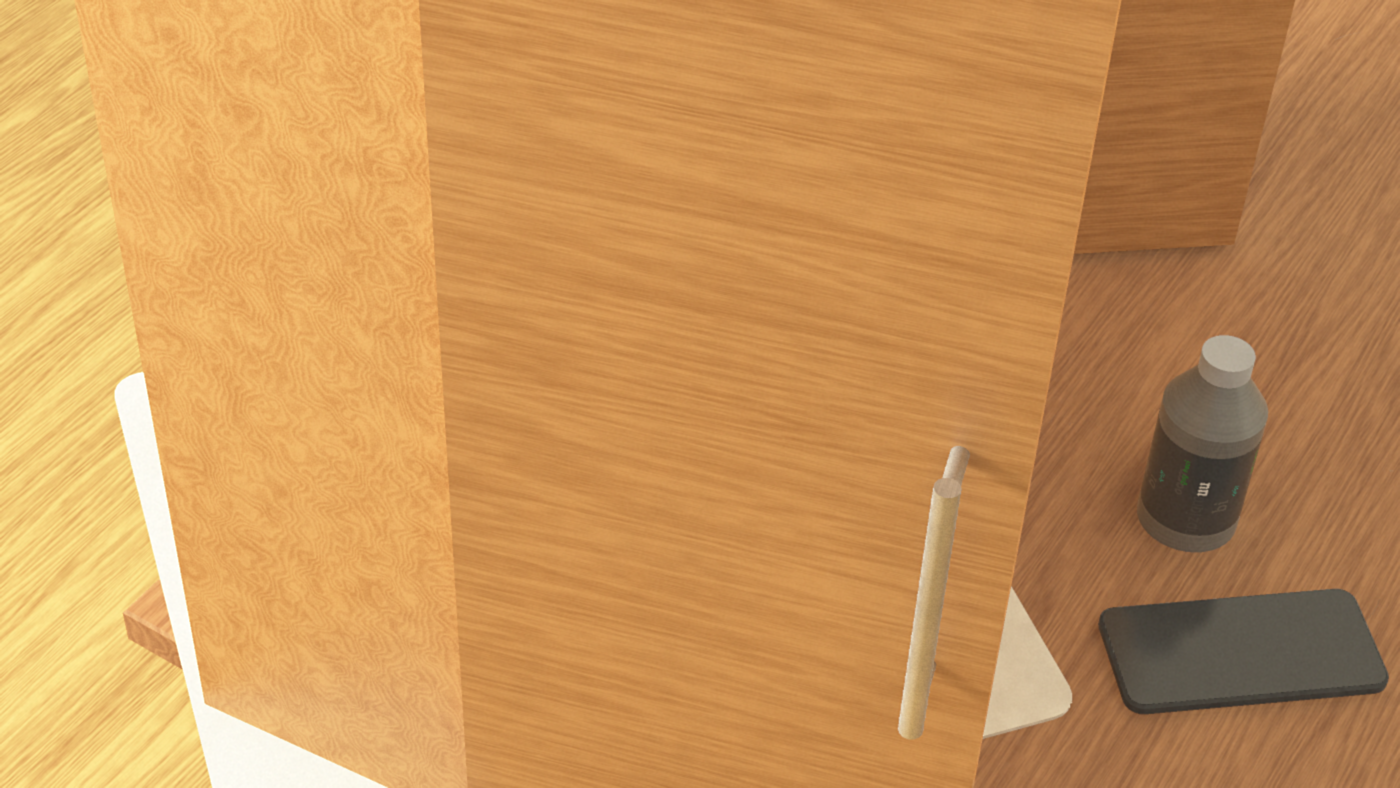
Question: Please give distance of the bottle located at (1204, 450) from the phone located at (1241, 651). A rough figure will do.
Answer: 0.1 m

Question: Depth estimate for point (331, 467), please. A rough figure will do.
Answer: 1.1 m

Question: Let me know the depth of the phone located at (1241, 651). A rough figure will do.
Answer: 1.3 m

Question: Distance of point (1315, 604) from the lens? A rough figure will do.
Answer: 1.4 m

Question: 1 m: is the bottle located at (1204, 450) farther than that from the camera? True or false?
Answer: True

